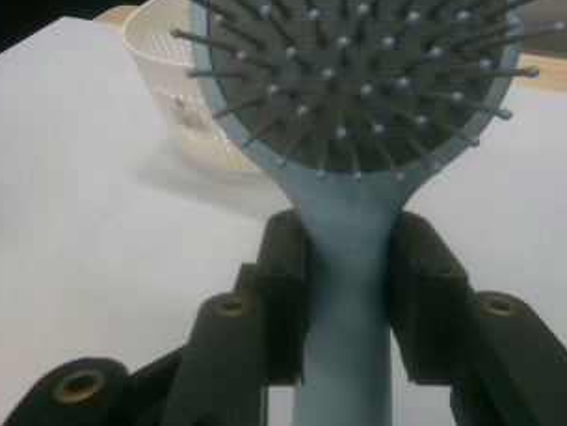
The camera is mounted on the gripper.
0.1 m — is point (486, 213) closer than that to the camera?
no
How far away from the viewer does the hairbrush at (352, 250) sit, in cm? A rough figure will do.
I'd say 9 cm.
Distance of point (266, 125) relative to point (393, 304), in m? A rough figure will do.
Approximately 0.05 m.
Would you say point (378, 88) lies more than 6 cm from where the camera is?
yes
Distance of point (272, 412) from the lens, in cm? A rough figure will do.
It's 21 cm away.
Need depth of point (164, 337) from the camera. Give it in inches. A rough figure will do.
Point (164, 337) sits about 10 in away.
